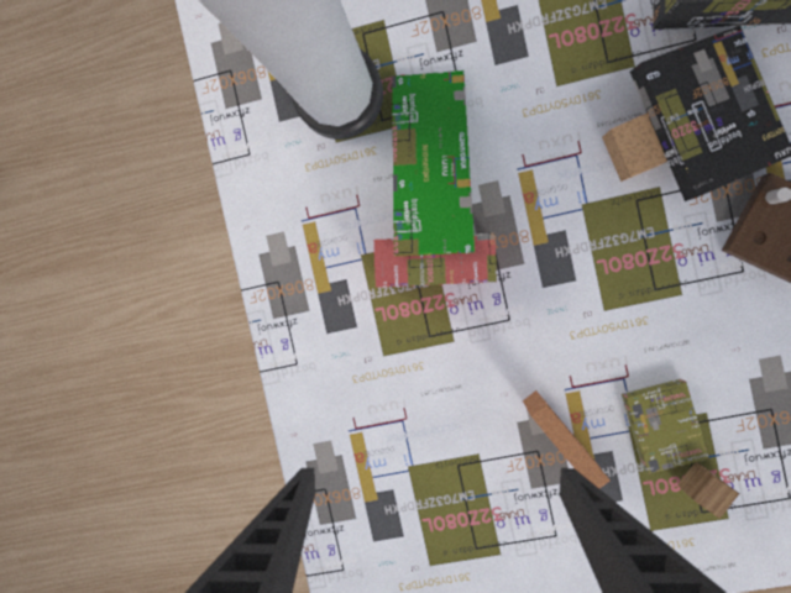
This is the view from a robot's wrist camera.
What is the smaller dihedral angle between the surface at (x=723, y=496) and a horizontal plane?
0 deg
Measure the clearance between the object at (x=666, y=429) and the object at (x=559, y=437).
43 millimeters
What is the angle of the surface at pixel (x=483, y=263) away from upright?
90 deg
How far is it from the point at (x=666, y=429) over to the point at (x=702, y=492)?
60 millimeters
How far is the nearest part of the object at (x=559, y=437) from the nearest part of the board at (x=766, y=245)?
220 millimeters
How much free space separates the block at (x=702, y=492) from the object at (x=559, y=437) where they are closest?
84 millimeters
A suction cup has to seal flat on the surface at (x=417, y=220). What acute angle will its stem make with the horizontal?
70 deg
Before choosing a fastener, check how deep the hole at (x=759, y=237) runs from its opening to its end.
4 millimeters
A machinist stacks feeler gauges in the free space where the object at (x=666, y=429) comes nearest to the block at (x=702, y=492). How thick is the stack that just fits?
5 millimeters
